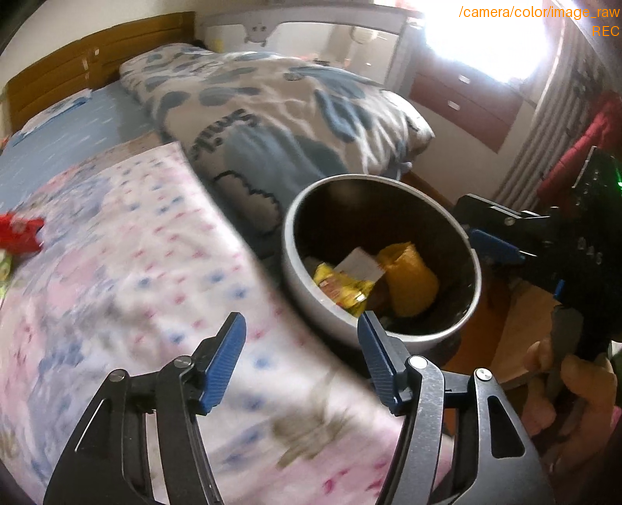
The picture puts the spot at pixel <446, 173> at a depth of 124.4 cm.
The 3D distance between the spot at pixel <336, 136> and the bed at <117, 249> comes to 35.4 cm.
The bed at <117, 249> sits 17.6 cm from the camera.
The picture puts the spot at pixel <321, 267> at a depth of 22.7 cm.
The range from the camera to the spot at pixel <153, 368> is 12.4 cm.
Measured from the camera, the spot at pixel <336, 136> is 36.3 cm away.
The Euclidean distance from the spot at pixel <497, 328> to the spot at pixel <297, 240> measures 127.2 cm.
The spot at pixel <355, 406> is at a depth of 12.6 cm.
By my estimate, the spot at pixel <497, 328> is 87.7 cm from the camera.
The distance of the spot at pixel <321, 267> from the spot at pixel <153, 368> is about 16.9 cm.
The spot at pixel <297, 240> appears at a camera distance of 22.9 cm.
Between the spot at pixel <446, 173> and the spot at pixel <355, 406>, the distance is 155.6 cm.
